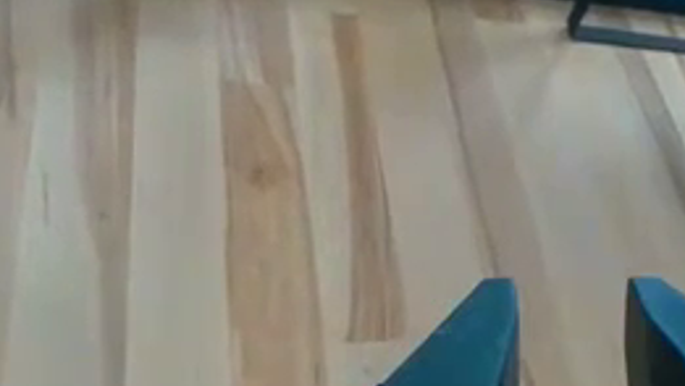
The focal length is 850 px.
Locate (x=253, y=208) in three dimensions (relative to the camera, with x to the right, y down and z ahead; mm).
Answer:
(-43, 8, 455)

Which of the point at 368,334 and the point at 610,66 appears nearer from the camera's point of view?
the point at 368,334

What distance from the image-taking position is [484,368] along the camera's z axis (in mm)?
78

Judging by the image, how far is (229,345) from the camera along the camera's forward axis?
40.6 centimetres

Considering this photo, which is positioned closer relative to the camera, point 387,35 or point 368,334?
point 368,334

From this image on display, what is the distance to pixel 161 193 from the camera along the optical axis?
450 millimetres

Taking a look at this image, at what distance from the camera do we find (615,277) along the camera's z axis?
47.5 cm

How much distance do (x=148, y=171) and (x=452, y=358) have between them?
391mm

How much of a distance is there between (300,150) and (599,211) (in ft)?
0.594

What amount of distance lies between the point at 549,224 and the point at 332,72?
0.161 meters

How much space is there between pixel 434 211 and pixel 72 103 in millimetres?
196

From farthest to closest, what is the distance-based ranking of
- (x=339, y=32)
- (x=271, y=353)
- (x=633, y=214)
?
(x=339, y=32) > (x=633, y=214) > (x=271, y=353)

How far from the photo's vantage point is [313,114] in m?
0.504

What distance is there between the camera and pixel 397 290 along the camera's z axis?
44.2 centimetres

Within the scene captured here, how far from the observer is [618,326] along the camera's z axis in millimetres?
453

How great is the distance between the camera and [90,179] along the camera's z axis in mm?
447

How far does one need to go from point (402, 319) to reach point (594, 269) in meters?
0.123

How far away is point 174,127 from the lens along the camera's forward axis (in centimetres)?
47.7

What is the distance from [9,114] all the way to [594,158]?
33.1 cm

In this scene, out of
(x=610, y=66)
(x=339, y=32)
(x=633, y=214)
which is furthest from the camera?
(x=610, y=66)

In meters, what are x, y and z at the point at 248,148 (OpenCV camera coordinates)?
(-0.048, -0.024, 0.479)

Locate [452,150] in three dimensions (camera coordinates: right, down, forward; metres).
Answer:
(0.067, -0.025, 0.509)
